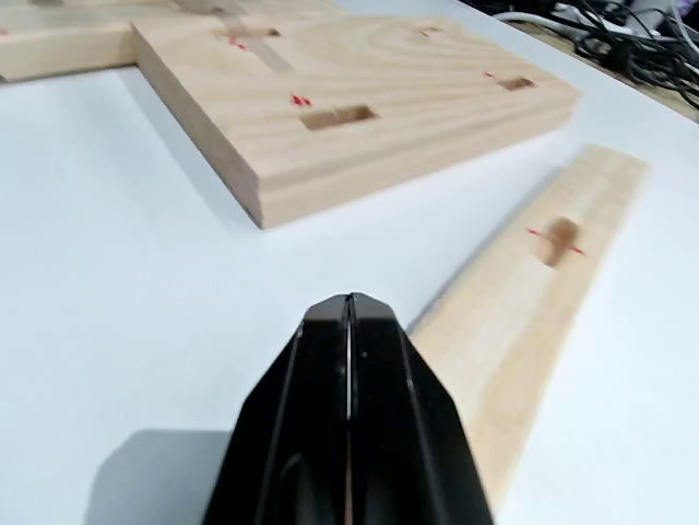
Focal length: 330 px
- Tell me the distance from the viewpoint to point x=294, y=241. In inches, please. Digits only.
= 5
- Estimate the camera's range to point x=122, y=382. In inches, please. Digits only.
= 4
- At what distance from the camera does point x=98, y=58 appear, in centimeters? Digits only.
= 19
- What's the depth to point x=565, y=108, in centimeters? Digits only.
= 24
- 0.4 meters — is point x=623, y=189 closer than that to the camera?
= yes
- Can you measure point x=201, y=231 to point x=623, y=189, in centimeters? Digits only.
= 22
